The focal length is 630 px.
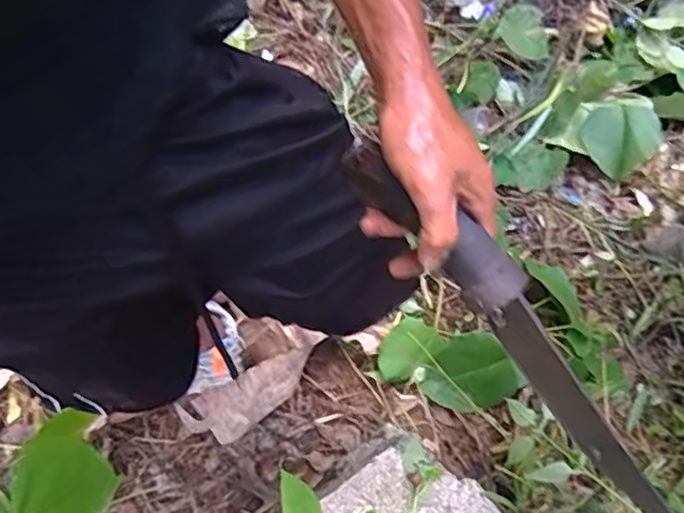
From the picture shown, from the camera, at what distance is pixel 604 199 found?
1703 mm

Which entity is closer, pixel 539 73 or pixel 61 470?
pixel 61 470

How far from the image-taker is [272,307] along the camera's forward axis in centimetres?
77.5

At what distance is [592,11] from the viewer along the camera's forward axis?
6.083ft

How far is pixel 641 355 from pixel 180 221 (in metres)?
1.259

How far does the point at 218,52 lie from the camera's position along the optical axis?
57.5cm

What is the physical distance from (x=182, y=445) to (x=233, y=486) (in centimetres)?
12.1

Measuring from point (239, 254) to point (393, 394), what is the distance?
25.60 inches

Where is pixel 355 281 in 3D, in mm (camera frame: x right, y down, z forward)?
(16, 29, 718)

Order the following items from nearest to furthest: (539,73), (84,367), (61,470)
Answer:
1. (84,367)
2. (61,470)
3. (539,73)

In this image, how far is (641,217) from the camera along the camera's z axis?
1.661 meters

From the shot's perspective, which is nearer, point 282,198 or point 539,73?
point 282,198

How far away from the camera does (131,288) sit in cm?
60.5

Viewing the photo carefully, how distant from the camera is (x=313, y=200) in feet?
2.312

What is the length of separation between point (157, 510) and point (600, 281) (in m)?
1.143

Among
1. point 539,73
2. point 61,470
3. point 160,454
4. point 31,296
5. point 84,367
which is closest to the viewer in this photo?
point 31,296

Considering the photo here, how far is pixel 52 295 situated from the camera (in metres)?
0.575

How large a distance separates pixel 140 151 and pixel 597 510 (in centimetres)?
110.0

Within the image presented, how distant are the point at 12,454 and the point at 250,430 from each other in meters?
0.409

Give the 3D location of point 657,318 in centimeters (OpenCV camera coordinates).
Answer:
(76.0, 15.1, 150.1)

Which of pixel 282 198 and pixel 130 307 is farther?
pixel 282 198

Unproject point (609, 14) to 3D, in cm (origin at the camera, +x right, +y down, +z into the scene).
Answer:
(79.2, -71.5, 187.8)

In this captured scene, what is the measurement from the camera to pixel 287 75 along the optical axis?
2.048 feet
